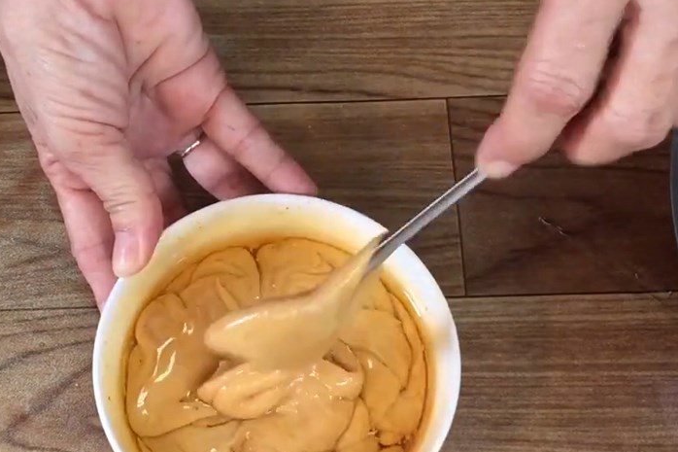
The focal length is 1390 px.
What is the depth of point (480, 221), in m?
0.611
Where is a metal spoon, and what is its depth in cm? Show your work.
Location: (424, 218)
Endpoints: (365, 270), (481, 172)
Size in the image = √((481 - 365)² + (270 - 172)²) = 152 px
True size ≈ 5.6 cm
Depth = focal length · true size / size in the image = 1390 · 5.6 / 152 = 51.2 cm
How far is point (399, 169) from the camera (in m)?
0.619
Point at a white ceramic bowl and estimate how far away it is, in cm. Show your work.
Location: (247, 233)
Endpoints: (101, 318), (457, 382)
Size in the image = √((457 - 101)² + (382 - 318)²) = 362 px
True size ≈ 14.1 cm
Depth = focal length · true size / size in the image = 1390 · 14.1 / 362 = 54.1 cm
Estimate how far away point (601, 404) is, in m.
0.585
